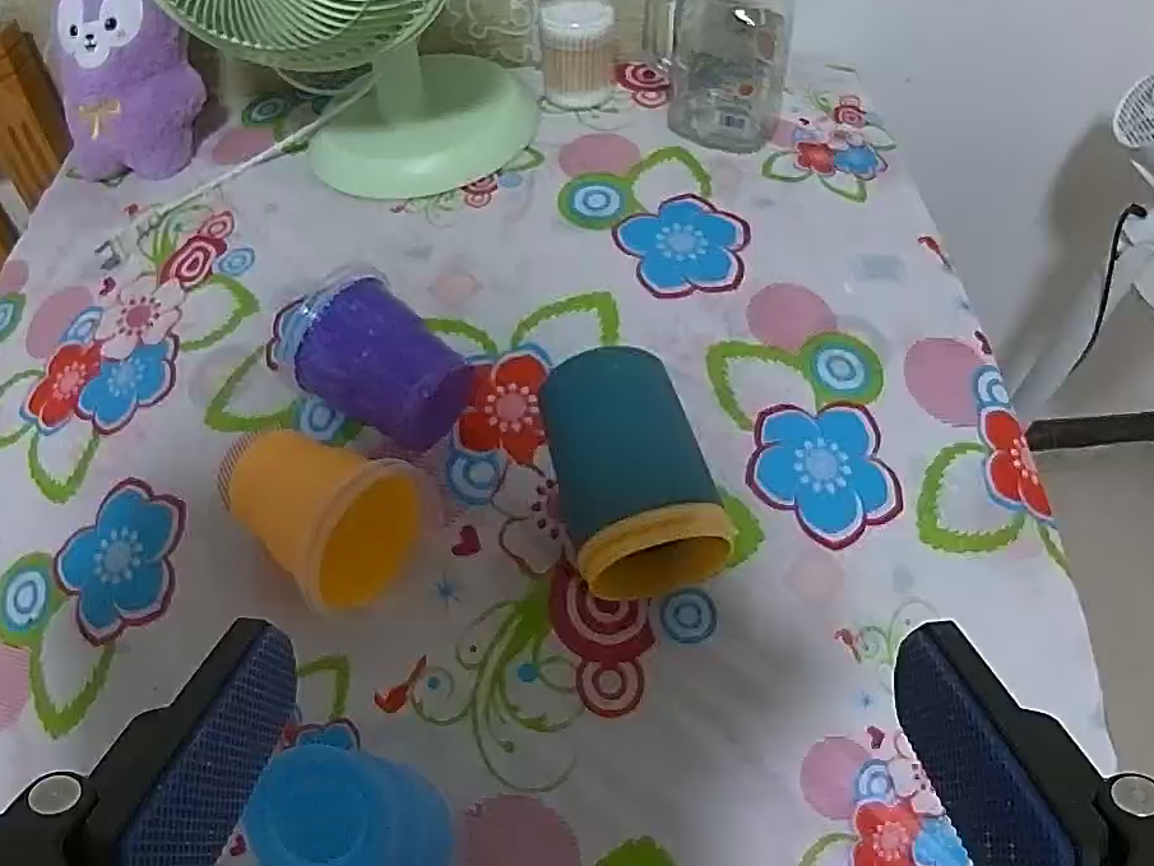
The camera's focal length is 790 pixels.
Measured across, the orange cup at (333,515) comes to 3.5 inches.
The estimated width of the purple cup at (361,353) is 2.4 inches.
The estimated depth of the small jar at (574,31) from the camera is 20.4 inches.
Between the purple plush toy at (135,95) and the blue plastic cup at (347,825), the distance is 21.2 inches.
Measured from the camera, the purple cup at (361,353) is 14.3 inches away.
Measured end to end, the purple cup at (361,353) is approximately 3.8 inches.
